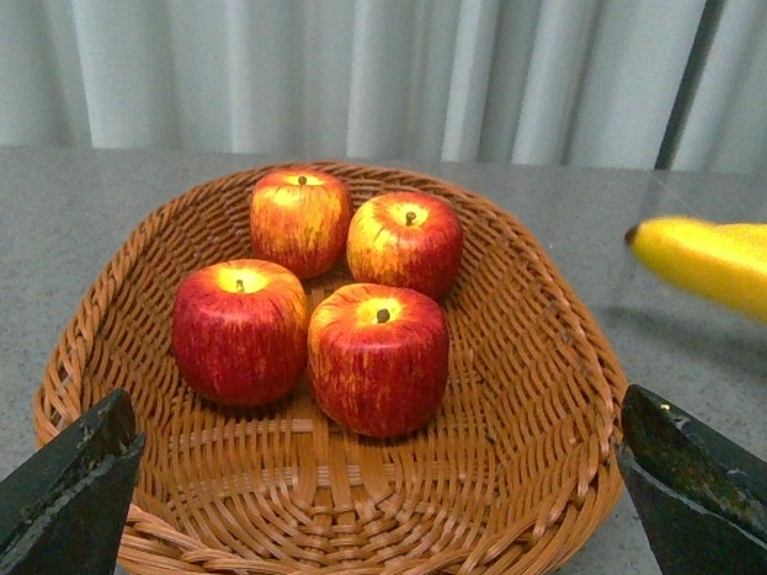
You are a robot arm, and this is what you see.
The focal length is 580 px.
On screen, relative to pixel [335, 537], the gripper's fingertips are higher.
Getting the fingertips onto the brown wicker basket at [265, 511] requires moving 3 centimetres to the left, 14 centimetres down and 8 centimetres forward.
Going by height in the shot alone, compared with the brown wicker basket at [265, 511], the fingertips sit higher.
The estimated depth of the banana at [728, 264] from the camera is 29 centimetres.
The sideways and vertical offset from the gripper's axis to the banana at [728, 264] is 20 centimetres to the right and 7 centimetres down.
